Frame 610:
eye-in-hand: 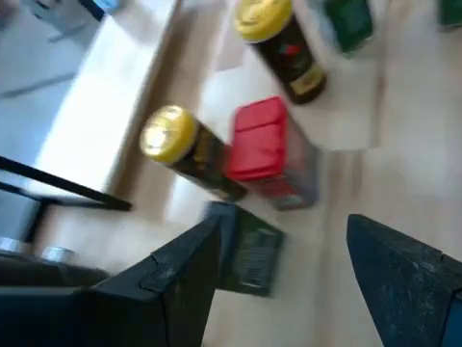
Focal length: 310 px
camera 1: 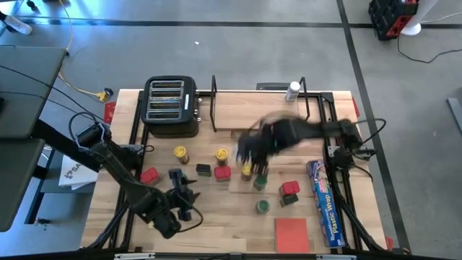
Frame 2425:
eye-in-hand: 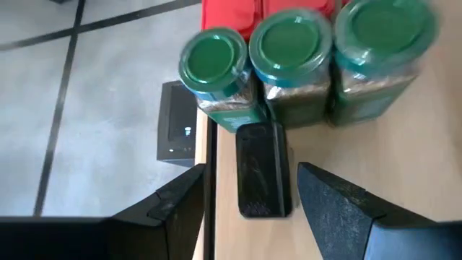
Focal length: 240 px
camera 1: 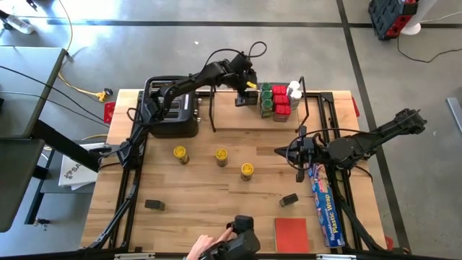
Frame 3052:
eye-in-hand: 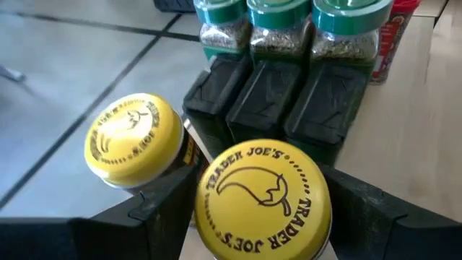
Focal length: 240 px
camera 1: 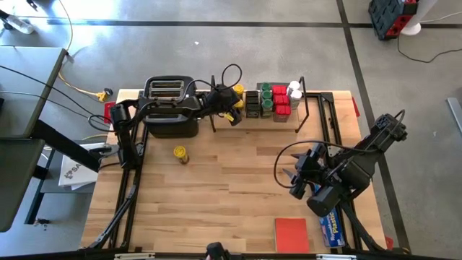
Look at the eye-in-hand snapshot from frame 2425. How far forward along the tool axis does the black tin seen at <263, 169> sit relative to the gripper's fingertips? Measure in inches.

about 1.0 inches

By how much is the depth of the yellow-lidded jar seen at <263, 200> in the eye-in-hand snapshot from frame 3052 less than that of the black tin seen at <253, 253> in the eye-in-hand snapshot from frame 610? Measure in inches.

6.2 inches

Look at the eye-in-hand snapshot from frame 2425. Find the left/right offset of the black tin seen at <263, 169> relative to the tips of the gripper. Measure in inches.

right: 0.3 inches

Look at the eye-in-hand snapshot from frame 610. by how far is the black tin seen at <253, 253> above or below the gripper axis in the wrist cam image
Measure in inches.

down: 3.0 inches

